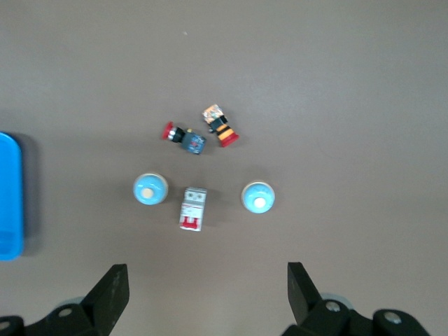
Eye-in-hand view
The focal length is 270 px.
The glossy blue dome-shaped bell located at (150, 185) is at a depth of 51.3 centimetres.
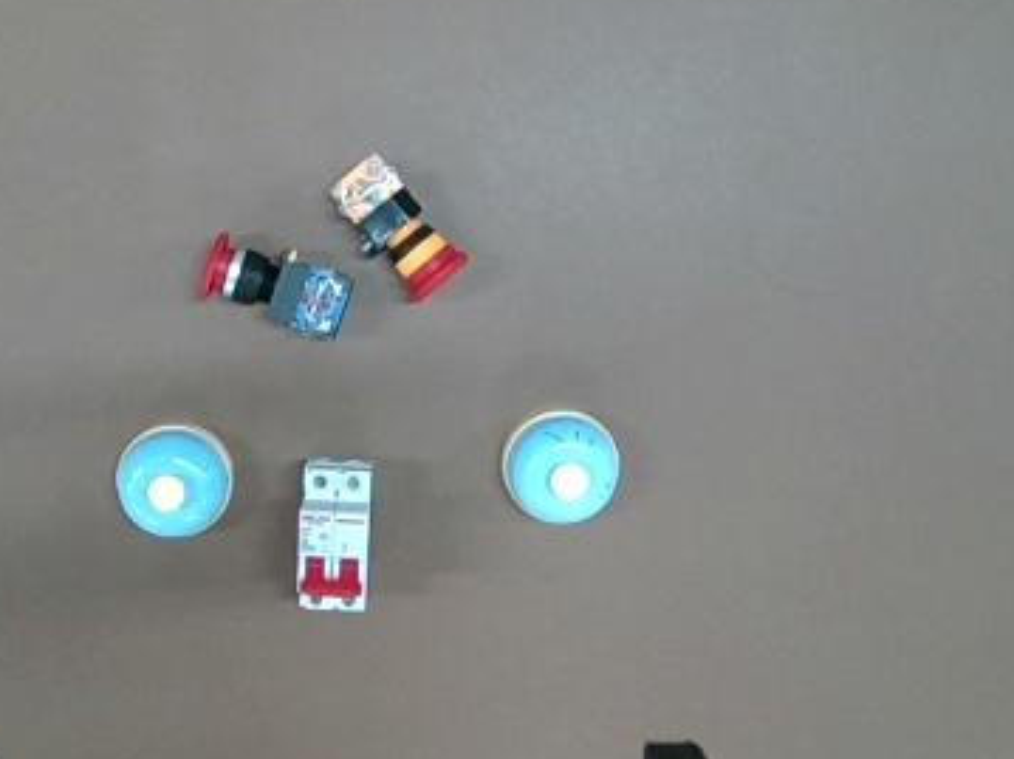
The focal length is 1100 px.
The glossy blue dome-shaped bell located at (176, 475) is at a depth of 58.0 centimetres.
